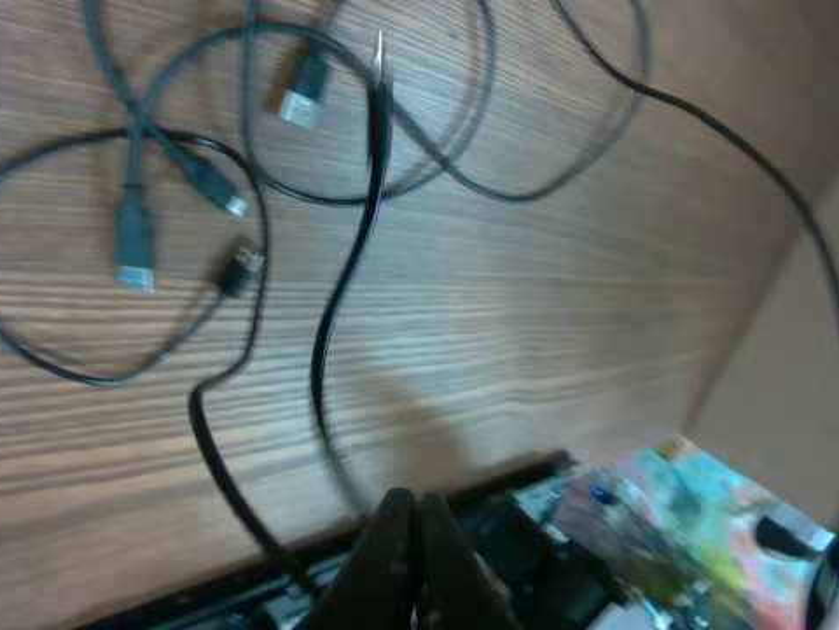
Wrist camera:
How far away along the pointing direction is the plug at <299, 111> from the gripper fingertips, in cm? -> 20 cm more.
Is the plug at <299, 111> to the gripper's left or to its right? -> Left, that's it.
